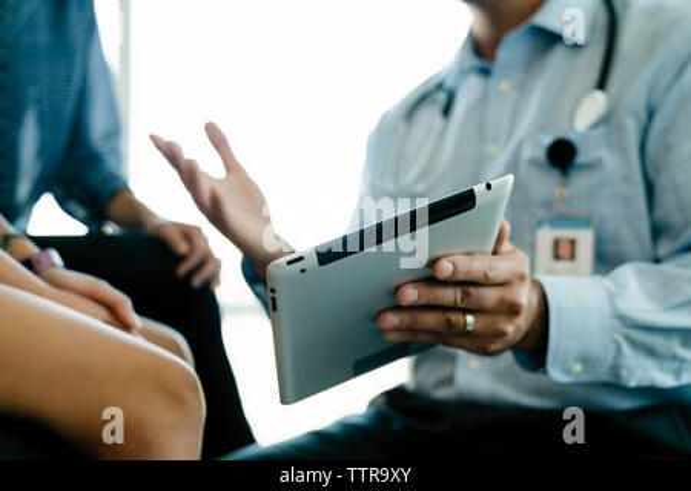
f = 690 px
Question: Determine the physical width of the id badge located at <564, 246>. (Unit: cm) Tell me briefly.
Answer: Close to 7 cm.

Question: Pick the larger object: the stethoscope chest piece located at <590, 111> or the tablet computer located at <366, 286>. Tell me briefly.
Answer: In real life, the tablet computer.

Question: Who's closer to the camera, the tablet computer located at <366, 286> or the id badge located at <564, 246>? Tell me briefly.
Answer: Pretty sure it's the tablet computer.

